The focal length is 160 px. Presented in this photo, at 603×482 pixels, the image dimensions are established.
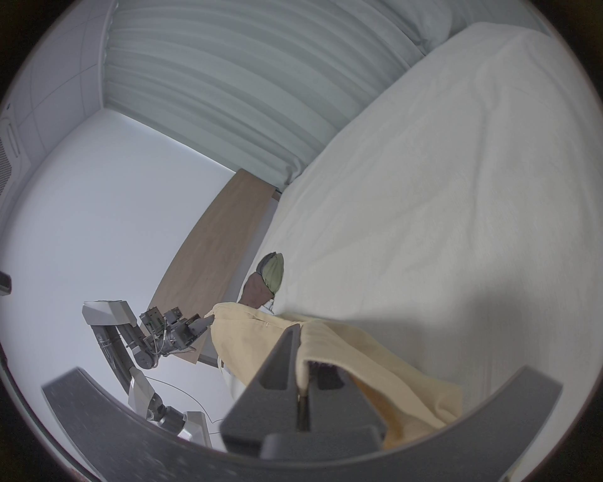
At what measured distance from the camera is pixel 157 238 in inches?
35.35

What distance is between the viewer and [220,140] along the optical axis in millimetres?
1135

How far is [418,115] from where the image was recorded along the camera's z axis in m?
0.302

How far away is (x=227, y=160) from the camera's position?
1.285m

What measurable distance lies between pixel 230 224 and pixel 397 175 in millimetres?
1112

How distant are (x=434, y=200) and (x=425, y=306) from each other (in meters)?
0.150

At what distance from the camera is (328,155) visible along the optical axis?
0.850m

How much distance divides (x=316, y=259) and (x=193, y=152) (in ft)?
5.259

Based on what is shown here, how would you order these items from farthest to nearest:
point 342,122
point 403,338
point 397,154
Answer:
point 342,122 > point 397,154 > point 403,338

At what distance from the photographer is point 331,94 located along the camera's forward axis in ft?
2.490

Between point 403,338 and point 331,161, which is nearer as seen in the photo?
point 403,338

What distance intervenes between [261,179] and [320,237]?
1.131m

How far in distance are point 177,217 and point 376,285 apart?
1.318 metres

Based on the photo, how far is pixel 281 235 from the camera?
2.685 feet

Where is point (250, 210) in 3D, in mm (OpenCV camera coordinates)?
(-405, -251, 1269)

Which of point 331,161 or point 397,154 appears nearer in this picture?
point 397,154

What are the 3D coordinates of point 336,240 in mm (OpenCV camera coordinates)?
(84, -2, 379)

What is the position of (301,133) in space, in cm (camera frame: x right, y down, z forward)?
(0.5, -76.8, 103.2)

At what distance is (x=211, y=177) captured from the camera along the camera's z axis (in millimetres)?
1275

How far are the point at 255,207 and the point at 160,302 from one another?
37.86 inches

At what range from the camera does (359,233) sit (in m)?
0.320

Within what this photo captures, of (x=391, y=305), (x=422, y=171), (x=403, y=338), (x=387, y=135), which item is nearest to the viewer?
(x=403, y=338)

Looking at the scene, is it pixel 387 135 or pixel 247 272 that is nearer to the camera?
pixel 387 135
